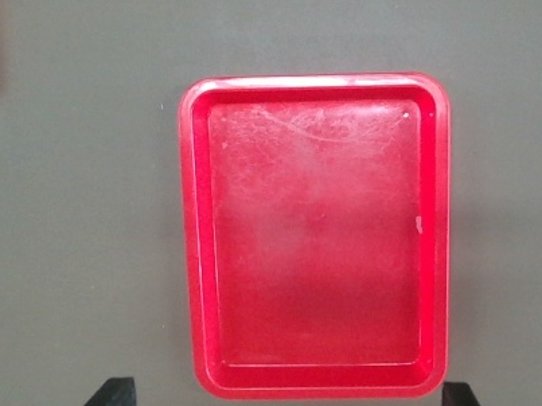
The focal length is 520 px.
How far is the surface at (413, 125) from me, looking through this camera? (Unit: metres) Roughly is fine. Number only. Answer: 0.52
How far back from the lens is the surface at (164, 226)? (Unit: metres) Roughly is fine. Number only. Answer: 0.57
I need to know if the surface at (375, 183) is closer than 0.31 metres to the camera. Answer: No.
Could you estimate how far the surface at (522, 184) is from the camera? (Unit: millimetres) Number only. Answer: 515
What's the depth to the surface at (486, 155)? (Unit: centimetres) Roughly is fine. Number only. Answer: 52
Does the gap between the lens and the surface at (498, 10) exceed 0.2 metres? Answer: Yes.
